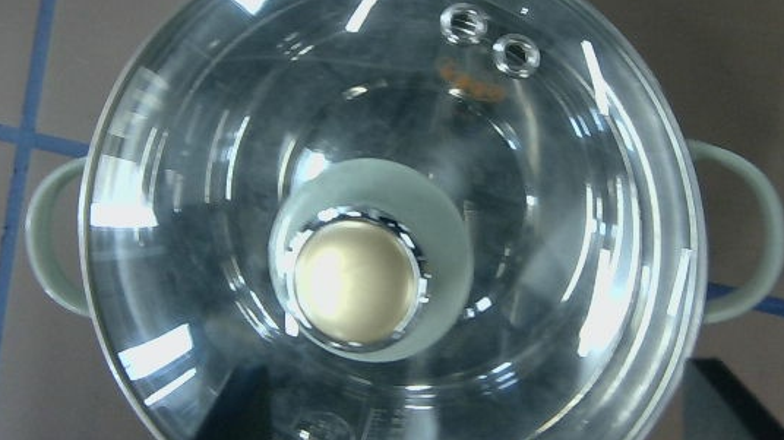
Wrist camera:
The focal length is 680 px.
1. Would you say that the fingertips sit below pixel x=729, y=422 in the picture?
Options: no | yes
no
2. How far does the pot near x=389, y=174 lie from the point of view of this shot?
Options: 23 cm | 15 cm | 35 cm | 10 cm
23 cm
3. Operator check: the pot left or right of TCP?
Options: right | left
left
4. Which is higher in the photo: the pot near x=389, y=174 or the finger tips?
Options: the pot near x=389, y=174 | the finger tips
the pot near x=389, y=174
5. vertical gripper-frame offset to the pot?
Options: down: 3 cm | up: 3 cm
up: 3 cm
